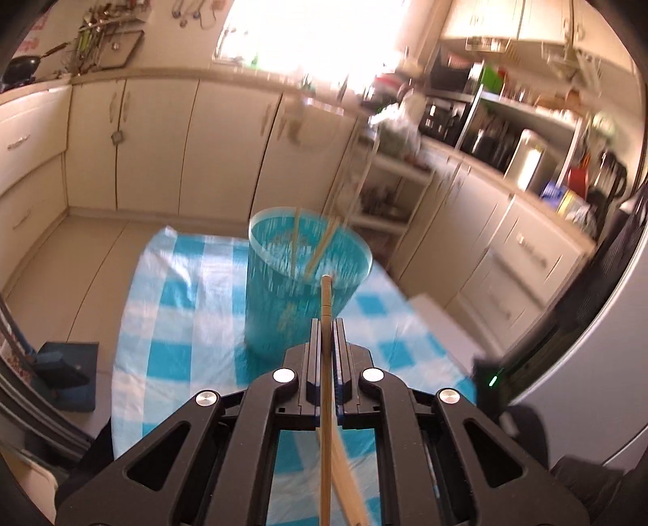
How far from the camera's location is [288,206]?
1.22m

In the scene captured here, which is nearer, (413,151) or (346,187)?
(413,151)

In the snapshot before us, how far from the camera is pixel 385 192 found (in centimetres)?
117.6

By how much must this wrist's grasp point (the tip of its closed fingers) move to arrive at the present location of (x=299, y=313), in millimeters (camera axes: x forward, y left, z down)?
(105, 21, 14)

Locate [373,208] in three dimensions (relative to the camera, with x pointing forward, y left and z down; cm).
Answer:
(109.0, -23.2, -24.6)

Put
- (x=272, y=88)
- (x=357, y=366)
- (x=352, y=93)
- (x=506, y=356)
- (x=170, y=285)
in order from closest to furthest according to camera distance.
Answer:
1. (x=357, y=366)
2. (x=170, y=285)
3. (x=506, y=356)
4. (x=272, y=88)
5. (x=352, y=93)

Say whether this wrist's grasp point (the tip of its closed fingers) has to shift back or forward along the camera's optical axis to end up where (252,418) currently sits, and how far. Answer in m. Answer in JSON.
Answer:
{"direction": "back", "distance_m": 0.074}

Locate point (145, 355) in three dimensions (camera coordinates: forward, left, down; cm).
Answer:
(22.9, 21.1, 11.1)

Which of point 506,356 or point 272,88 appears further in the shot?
point 272,88

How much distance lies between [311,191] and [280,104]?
457 mm

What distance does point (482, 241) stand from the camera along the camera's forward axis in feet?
2.65

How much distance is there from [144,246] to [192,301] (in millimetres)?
889

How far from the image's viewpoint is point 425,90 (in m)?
1.15

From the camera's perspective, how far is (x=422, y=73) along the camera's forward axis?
1.12m

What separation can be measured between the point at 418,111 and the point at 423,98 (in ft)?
0.28

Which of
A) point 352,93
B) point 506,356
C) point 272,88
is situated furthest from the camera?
point 352,93

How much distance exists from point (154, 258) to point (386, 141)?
2.983 feet

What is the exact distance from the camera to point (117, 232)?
91.7 cm

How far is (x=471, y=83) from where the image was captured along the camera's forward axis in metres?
0.97

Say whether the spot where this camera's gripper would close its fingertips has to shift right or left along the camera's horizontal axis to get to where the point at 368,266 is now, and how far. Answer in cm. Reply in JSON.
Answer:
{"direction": "right", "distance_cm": 4.8}

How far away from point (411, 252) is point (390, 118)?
0.65m

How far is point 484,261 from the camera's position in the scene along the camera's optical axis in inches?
31.25

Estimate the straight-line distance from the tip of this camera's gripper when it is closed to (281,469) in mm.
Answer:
188

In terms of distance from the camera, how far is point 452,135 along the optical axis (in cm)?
110.8

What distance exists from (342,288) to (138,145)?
3.804 feet

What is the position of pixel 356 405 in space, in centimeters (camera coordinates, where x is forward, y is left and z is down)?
(6.8, -1.1, 4.4)

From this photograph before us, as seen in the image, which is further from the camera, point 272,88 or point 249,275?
point 272,88
